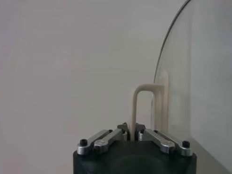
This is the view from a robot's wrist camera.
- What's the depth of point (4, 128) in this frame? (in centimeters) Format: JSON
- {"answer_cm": 60.6}
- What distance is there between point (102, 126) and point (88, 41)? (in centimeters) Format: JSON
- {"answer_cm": 31.0}
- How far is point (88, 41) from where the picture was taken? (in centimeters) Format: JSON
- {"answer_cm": 56.0}
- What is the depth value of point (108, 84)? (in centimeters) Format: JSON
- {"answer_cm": 56.0}
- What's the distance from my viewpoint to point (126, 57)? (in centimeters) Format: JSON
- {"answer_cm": 54.7}
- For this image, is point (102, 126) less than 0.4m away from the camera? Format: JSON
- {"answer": false}
